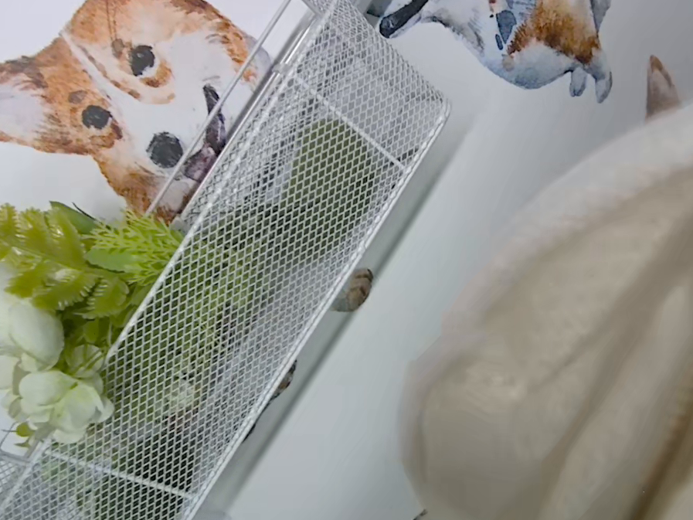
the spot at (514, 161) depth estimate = 21.4 in
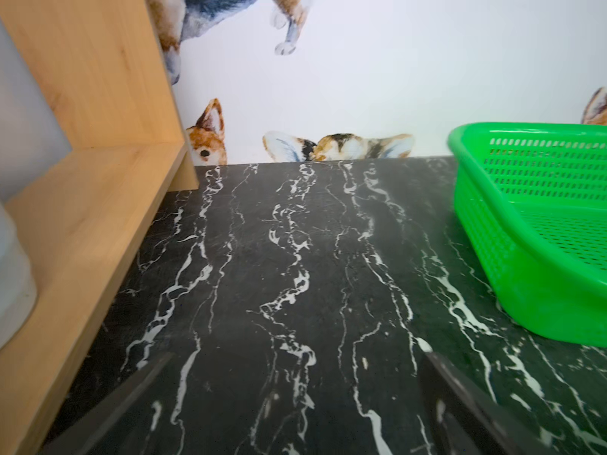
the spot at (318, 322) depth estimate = 9.2 in
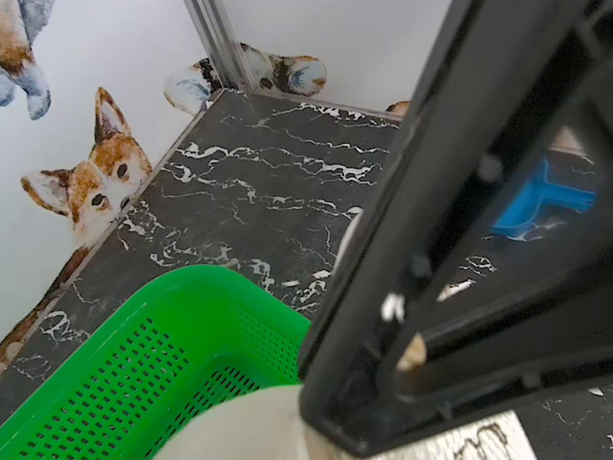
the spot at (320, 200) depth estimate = 23.5 in
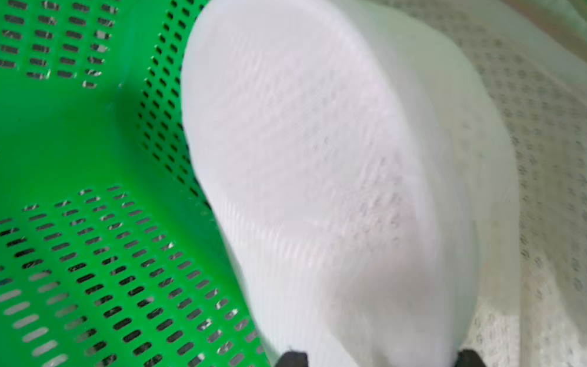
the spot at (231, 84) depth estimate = 5.1 in
